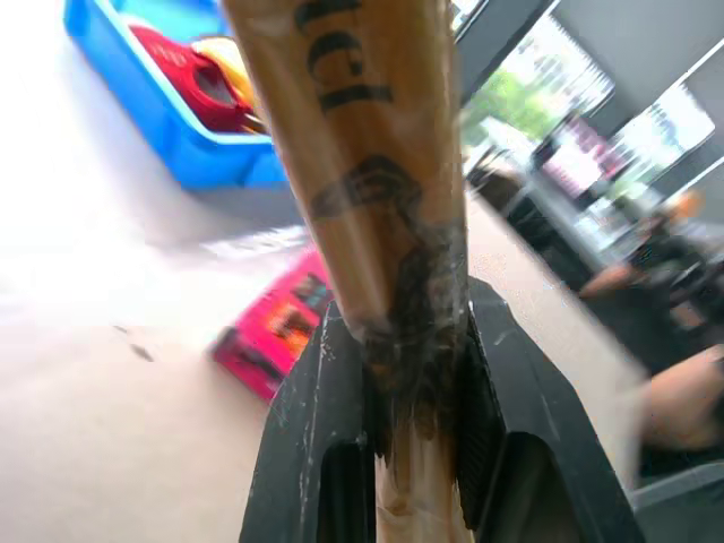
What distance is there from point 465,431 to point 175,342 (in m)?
0.216

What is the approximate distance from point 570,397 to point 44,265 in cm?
26.2

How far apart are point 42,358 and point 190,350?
0.069 metres

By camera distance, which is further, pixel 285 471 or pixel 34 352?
pixel 34 352

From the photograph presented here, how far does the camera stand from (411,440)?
6.7 centimetres

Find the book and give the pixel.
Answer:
(373, 170)

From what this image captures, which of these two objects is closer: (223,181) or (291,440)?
(291,440)

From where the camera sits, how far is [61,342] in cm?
21.2

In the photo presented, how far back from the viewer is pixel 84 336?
220mm

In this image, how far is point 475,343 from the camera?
67mm

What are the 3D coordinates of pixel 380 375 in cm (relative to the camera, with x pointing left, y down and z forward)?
(-0.3, 1.5, 6.6)

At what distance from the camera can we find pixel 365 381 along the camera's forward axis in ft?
0.217

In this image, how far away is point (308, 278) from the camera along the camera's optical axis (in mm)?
310

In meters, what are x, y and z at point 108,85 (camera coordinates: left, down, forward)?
(0.202, -0.149, 0.351)

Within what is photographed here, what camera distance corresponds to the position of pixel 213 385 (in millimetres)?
242

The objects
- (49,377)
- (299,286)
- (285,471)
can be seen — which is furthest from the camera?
(299,286)

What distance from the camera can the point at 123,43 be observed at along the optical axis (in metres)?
0.319

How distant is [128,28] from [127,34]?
12 mm
